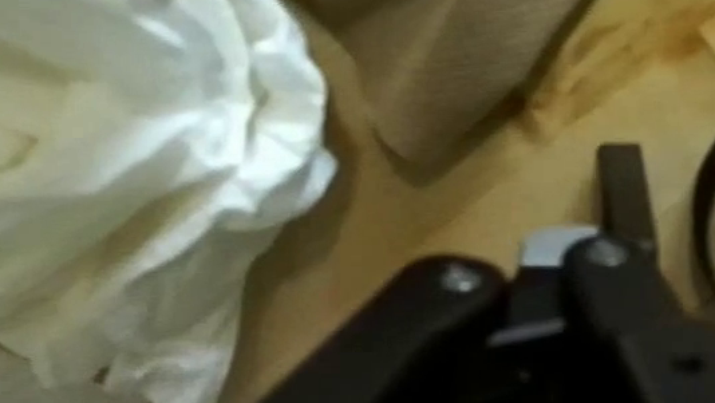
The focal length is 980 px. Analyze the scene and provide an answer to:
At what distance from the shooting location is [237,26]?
140mm

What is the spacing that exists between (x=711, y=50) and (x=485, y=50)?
0.137 feet

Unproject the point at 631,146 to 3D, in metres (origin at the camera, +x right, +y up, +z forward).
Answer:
(0.045, 0.009, 0.157)

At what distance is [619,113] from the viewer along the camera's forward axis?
0.160 meters

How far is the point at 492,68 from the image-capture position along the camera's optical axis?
5.76 inches

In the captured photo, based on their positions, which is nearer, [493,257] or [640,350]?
[640,350]

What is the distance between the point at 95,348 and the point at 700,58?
102mm

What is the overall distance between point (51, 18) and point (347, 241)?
62mm

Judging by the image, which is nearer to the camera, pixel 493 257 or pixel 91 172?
pixel 91 172

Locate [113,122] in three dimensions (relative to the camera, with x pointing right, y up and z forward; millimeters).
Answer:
(-30, 10, 134)

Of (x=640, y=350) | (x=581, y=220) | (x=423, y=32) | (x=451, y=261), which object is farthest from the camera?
(x=581, y=220)

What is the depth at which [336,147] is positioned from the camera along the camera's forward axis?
166 millimetres

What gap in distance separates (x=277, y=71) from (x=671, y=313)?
2.49 inches

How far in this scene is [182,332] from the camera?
0.514ft

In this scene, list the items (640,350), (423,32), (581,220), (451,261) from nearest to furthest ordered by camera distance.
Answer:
(640,350) → (451,261) → (423,32) → (581,220)

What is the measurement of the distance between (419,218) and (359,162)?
0.014m

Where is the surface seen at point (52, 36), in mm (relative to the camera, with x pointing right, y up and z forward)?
(-37, 21, 133)

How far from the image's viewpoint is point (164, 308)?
14.9 cm

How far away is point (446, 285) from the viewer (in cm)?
11.8

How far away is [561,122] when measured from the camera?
0.162 m

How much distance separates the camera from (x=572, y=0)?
5.76 inches

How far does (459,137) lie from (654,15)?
3.8 cm
